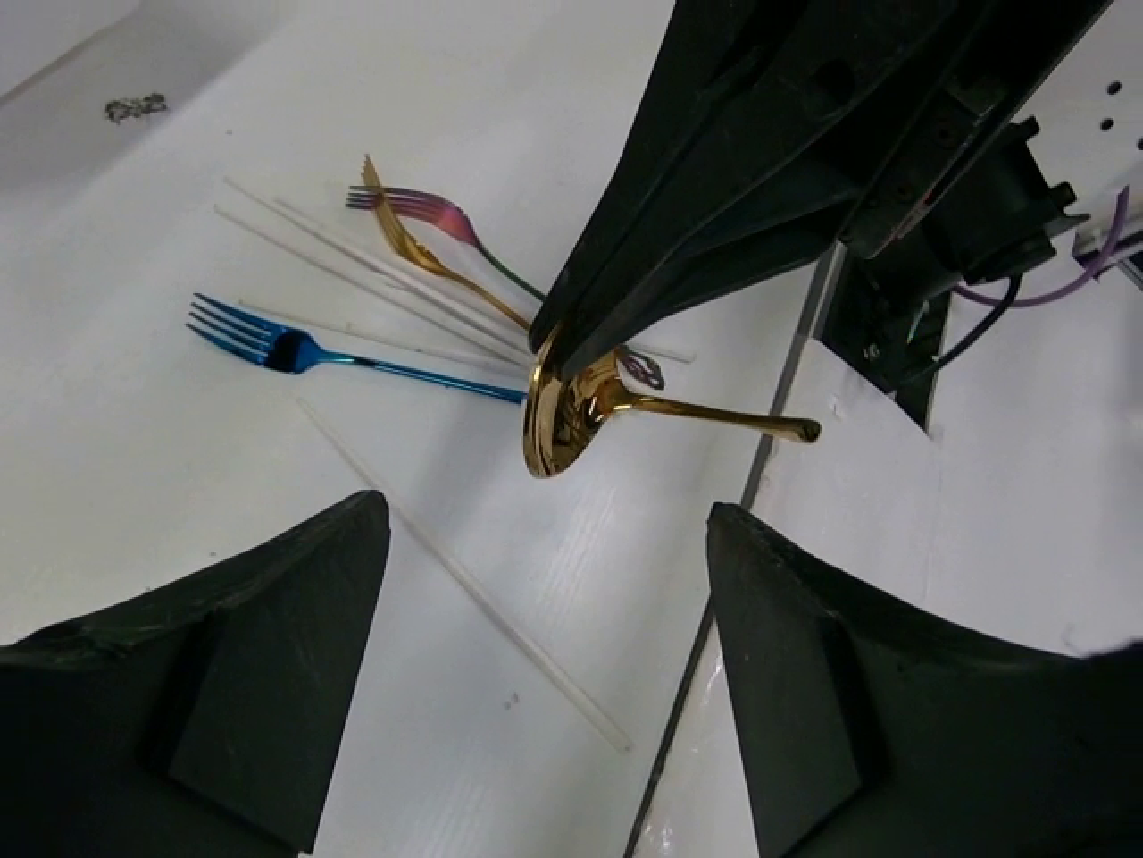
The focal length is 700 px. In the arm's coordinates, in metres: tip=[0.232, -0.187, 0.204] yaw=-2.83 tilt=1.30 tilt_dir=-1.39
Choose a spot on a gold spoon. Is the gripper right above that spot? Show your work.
Gold spoon: pixel (565, 412)
Spot straight below the gripper: (371, 622)
Offset right in the image ≈ 0.009 m
Offset up in the image ≈ 0.029 m
Image right, in the arm's axes = (cos(yaw), sin(yaw)) = (cos(-2.83), sin(-2.83)) = (-0.952, -0.307)
Image up, in the arm's axes = (-sin(yaw), cos(yaw)) = (0.307, -0.952)
Move = offset right × image right + offset up × image up = 0.009 × (-0.952, -0.307) + 0.029 × (0.307, -0.952) = (0.000, -0.030) m
Goal = tip + move = (0.232, -0.187) + (0.000, -0.030) = (0.232, -0.217) m
Distance to move = √(0.000² + (-0.030)²) = 0.030 m
Lined up (within 0.02 m)? 0.030 ≥ 0.02, so no
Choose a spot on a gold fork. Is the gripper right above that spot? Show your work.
Gold fork: pixel (399, 236)
Spot straight below the gripper: (371, 622)
Offset right in the image ≈ -0.010 m, ignoring height (the point only appears right of the landing spot because of the viewpoint)
Offset up in the image ≈ 0.202 m
Image right, in the arm's axes = (cos(yaw), sin(yaw)) = (cos(-2.83), sin(-2.83)) = (-0.952, -0.307)
Image up, in the arm's axes = (-sin(yaw), cos(yaw)) = (0.307, -0.952)
Move = offset right × image right + offset up × image up = -0.010 × (-0.952, -0.307) + 0.202 × (0.307, -0.952) = (0.072, -0.189) m
Goal = tip + move = (0.232, -0.187) + (0.072, -0.189) = (0.304, -0.376) m
Distance to move = √(0.072² + (-0.189)²) = 0.202 m
Lined up (within 0.02 m)? 0.202 ≥ 0.02, so no
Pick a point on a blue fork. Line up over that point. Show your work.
Blue fork: pixel (275, 347)
Spot straight below the gripper: (371, 622)
Offset right in the image ≈ -0.059 m
Offset up in the image ≈ 0.122 m
Image right, in the arm's axes = (cos(yaw), sin(yaw)) = (cos(-2.83), sin(-2.83)) = (-0.952, -0.307)
Image up, in the arm's axes = (-sin(yaw), cos(yaw)) = (0.307, -0.952)
Move = offset right × image right + offset up × image up = -0.059 × (-0.952, -0.307) + 0.122 × (0.307, -0.952) = (0.094, -0.098) m
Goal = tip + move = (0.232, -0.187) + (0.094, -0.098) = (0.326, -0.285) m
Distance to move = √(0.094² + (-0.098)²) = 0.136 m
Already lined up (within 0.02 m)? 0.136 ≥ 0.02, so no
